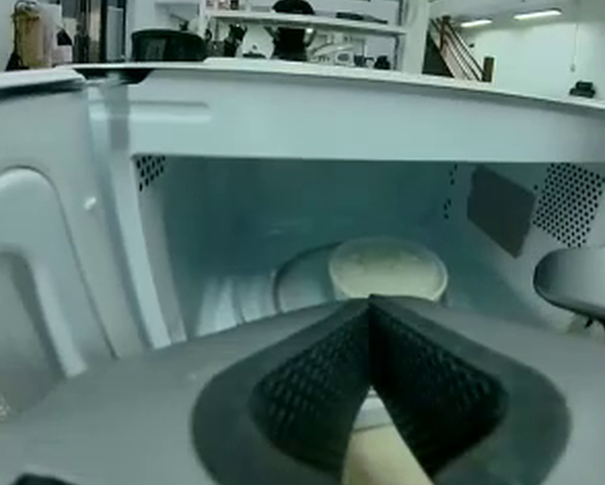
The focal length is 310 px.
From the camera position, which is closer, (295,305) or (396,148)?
(396,148)

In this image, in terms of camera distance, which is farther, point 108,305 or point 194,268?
point 194,268

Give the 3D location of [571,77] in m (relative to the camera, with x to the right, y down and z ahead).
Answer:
(4.406, -2.481, 3.415)

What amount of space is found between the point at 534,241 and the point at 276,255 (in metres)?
0.270

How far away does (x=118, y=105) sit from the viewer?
10.6 cm

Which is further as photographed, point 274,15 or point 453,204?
point 274,15

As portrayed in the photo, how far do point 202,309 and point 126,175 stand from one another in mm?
168

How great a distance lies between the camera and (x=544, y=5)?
320.5 centimetres

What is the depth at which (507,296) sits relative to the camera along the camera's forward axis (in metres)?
0.283

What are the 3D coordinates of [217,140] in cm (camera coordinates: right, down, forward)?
(-3.4, -3.8, 11.7)

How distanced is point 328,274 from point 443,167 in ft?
0.701

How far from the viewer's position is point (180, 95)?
0.107 metres

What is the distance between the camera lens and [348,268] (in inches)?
10.70

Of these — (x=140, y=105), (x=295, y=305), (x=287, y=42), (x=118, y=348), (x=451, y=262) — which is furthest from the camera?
(x=287, y=42)

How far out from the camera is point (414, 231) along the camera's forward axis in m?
0.416

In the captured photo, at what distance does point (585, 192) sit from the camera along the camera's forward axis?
0.575 ft

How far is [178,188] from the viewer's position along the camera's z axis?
0.629 feet

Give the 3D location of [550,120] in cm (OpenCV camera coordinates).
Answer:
(11.9, -5.3, 11.2)

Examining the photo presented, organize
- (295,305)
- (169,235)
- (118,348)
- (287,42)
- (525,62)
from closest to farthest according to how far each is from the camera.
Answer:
1. (118,348)
2. (169,235)
3. (295,305)
4. (287,42)
5. (525,62)

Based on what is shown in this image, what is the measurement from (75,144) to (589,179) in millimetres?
297

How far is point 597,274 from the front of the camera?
99mm

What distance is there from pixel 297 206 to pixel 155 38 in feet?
3.112

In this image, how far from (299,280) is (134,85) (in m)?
0.259
